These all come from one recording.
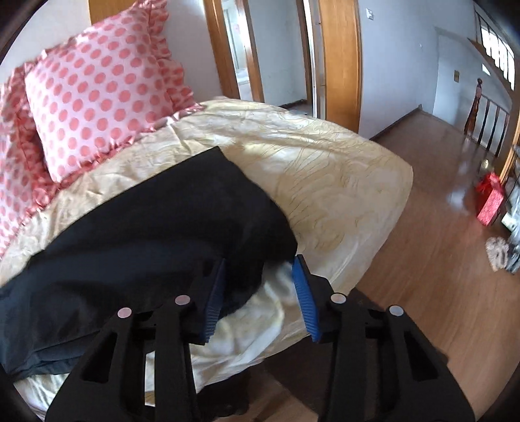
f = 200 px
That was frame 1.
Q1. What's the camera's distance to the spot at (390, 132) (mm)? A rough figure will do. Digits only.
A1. 1733

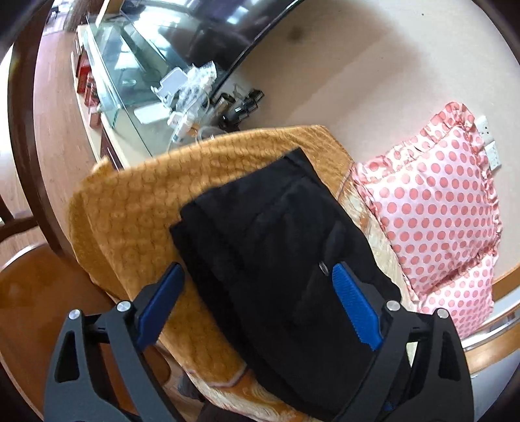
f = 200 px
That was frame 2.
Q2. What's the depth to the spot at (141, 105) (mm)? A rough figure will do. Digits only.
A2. 485

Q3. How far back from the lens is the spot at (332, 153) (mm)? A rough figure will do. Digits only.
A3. 433

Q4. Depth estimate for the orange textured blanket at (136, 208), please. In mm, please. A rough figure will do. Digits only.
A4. 113

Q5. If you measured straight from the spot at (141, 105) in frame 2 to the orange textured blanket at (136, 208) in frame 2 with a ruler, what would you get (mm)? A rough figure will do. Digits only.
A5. 582

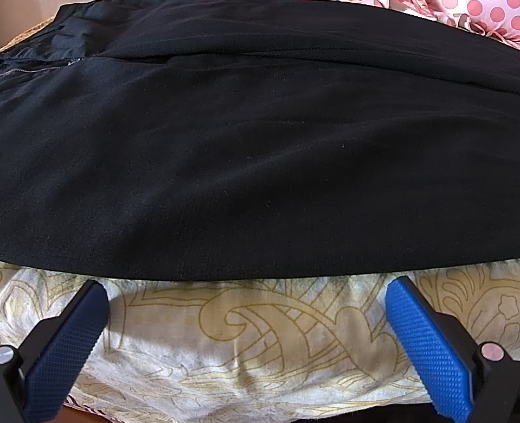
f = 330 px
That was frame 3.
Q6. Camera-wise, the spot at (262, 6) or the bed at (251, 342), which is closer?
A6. bed at (251, 342)

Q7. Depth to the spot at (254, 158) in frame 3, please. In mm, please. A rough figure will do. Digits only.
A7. 159

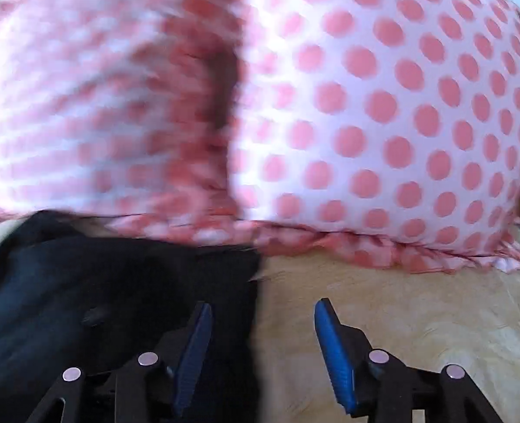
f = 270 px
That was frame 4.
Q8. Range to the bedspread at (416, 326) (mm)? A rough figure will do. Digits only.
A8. 192

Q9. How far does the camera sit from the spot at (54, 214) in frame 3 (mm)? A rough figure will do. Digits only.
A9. 131

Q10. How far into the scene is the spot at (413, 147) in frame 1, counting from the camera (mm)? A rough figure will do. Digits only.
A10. 1482

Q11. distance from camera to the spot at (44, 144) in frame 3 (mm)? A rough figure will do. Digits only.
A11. 164

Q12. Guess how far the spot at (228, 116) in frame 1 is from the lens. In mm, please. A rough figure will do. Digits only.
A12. 357

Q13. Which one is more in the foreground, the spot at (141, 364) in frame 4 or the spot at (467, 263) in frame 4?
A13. spot at (141, 364) in frame 4

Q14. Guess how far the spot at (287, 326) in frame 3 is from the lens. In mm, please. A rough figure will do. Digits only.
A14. 111

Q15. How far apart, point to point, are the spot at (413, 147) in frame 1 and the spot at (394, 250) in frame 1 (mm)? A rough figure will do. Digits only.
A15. 1350

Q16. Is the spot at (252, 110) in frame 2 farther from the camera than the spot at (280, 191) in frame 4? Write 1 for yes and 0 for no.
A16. 1

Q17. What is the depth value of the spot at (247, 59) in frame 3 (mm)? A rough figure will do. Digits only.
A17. 241

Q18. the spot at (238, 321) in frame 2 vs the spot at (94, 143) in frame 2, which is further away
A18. spot at (94, 143) in frame 2

